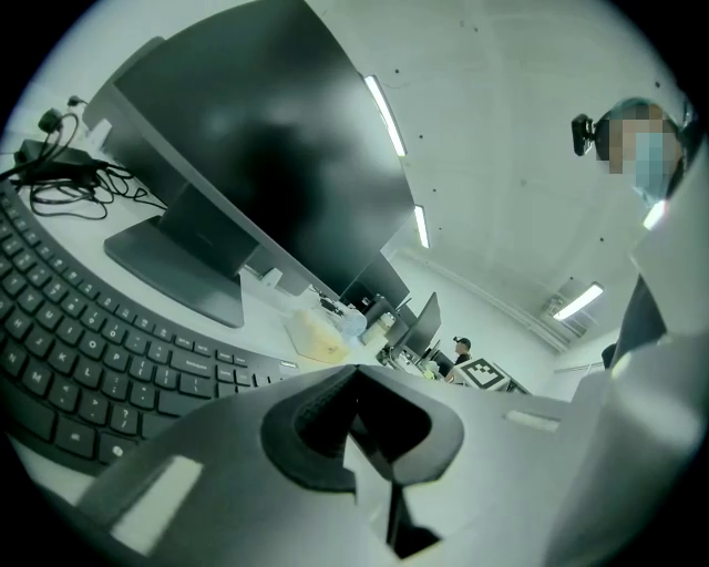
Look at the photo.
Which is the closer of the two, the spot at (412,165) or the spot at (254,413)? Format: JSON
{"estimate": "spot at (254,413)"}
Can you estimate how far the spot at (254,413) is from the spot at (402,238) (m)? Format: JSON
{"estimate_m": 4.92}
Need depth of the spot at (230,228) from the camera. In m, please. Format: JSON
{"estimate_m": 0.24}
distance camera the spot at (332,356)
In m, please. Format: JSON
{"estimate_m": 0.34}
Tell me how far into the scene the spot at (433,158) sits, measured from the camera. In m, please. Format: JSON
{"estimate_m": 2.24}
Distance from camera: which is greater, the spot at (476,151) or the spot at (402,238)? Format: JSON
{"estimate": "spot at (402,238)"}
how far away is the spot at (230,228) from the spot at (433,158)
In m, please. Format: JSON
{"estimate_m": 3.19}
how far the spot at (332,356) from the spot at (476,151)
In m, please. Format: JSON
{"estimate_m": 2.97}
